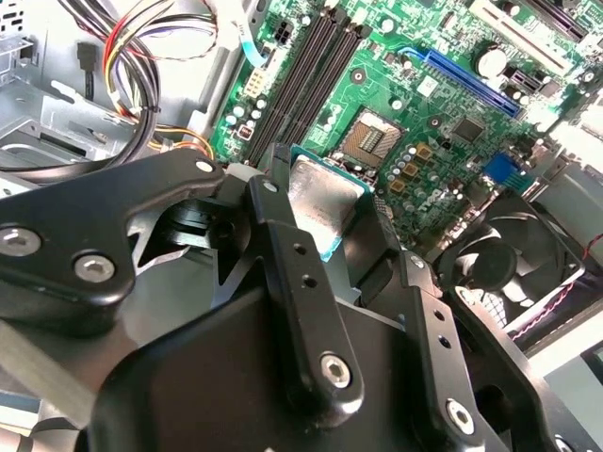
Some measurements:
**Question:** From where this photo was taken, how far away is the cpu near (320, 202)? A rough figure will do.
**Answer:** 15 cm

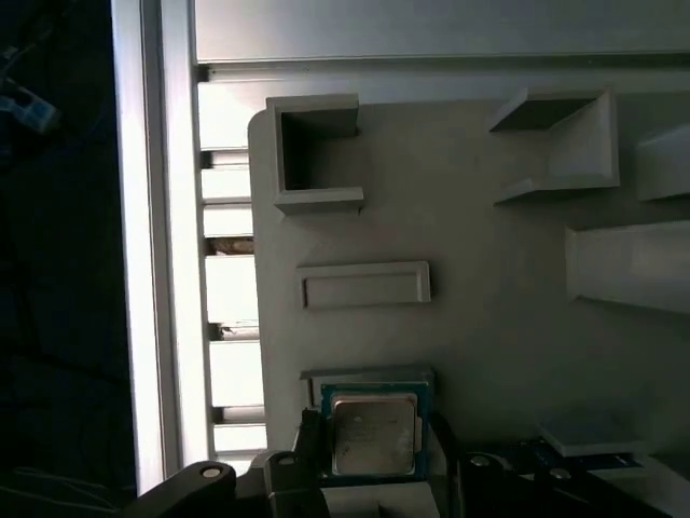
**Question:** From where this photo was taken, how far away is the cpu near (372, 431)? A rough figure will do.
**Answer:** 15 cm

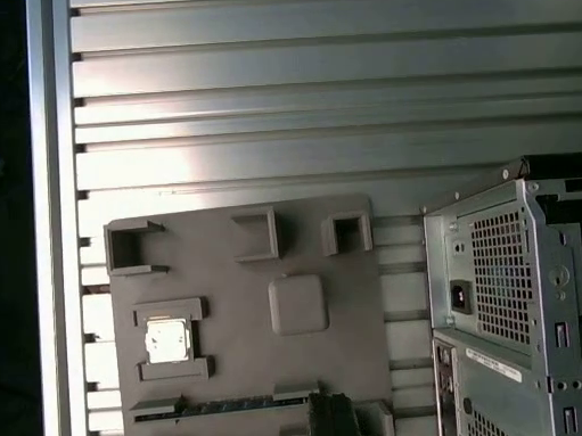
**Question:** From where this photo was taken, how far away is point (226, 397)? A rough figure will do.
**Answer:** 36 cm

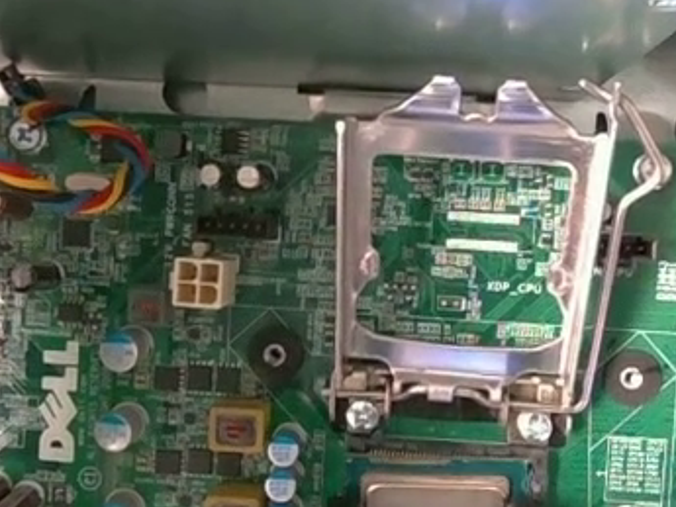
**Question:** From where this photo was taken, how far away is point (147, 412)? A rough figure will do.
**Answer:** 17 cm

